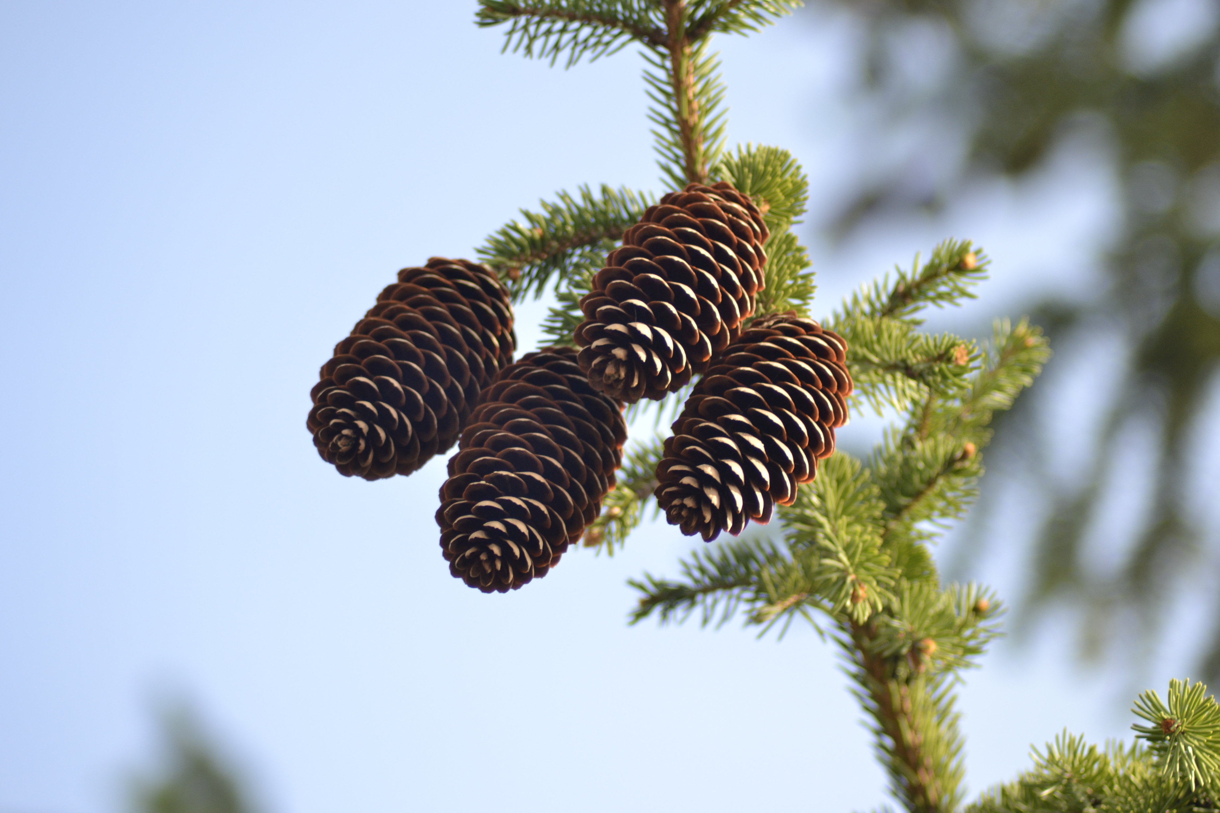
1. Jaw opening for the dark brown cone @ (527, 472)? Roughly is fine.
6 cm
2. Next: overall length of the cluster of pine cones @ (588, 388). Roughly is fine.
20 cm
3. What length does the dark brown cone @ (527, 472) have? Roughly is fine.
9 cm
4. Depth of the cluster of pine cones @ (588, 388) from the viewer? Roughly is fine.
43 cm
